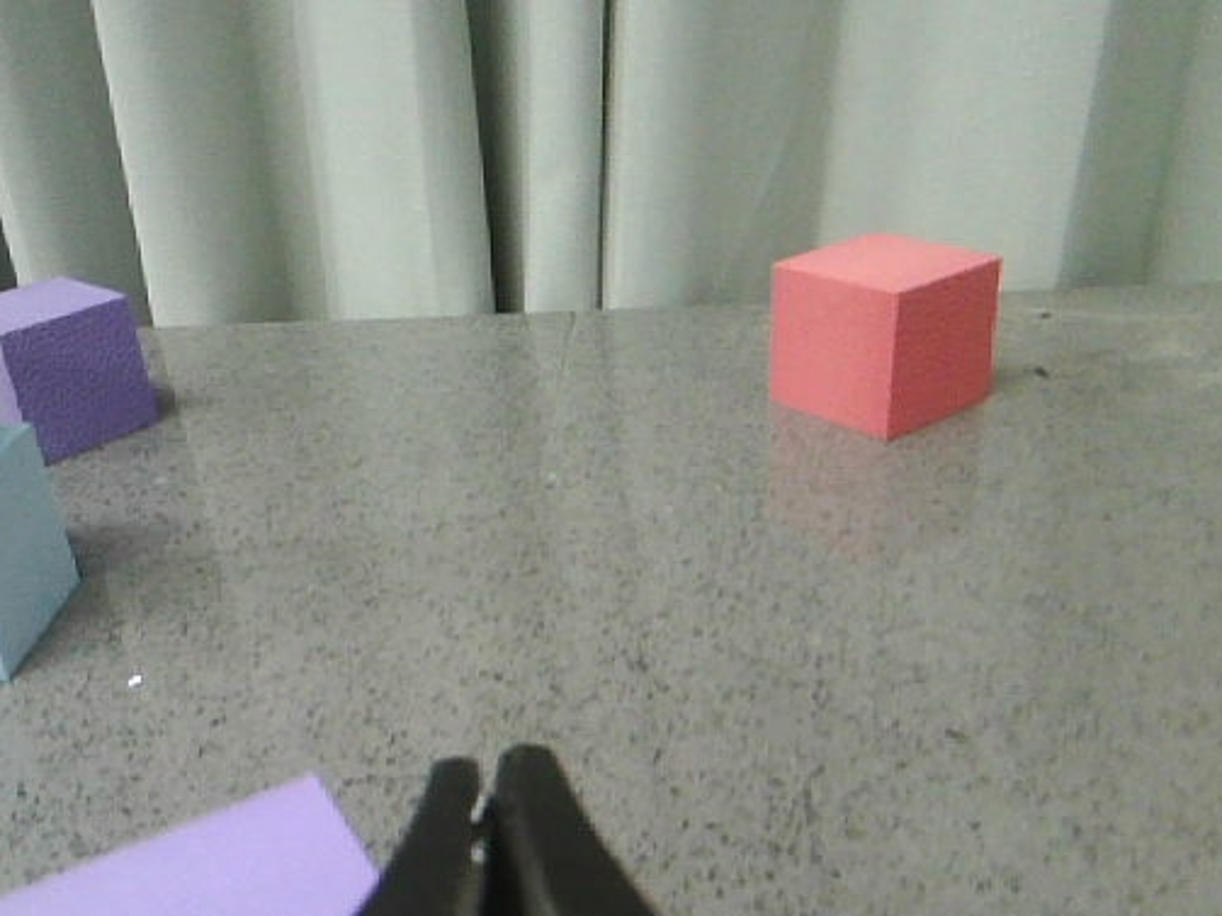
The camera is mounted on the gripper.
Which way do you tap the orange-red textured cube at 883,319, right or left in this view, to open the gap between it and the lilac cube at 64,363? Right
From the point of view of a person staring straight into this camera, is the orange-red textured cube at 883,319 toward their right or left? Left
